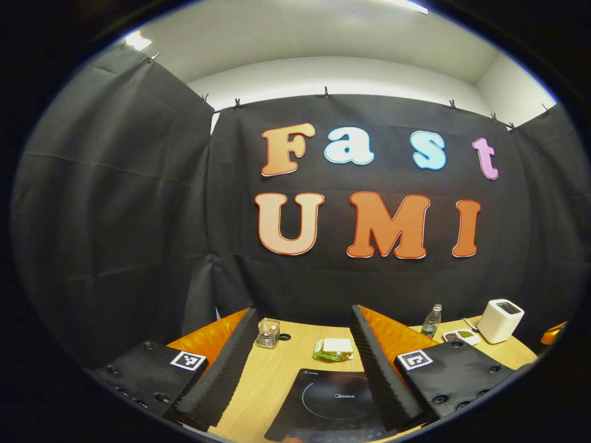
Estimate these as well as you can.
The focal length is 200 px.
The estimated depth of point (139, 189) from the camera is 49 centimeters.
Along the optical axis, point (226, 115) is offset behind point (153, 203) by 31 centimeters.
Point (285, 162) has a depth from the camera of 80 centimeters.
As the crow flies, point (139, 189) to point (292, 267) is 68 centimeters.
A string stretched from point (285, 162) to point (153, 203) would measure 56 centimeters.
